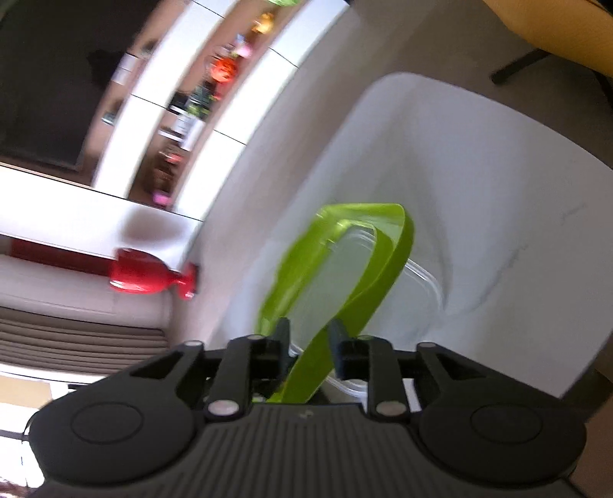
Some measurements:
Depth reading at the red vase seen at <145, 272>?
Estimated at 1.51 meters.
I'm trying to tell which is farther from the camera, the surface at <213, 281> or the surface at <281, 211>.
the surface at <213, 281>
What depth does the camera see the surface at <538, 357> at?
That's 0.21 meters.
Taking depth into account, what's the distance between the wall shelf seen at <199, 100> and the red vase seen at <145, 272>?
About 1.14 meters, straight-line.
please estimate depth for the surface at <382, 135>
Roughly 0.42 meters from the viewpoint.
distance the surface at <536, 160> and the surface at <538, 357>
Roughly 0.23 meters.
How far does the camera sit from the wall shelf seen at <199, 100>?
Roughly 1.51 meters from the viewpoint.
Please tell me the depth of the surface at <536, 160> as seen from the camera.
0.24 meters, roughly.
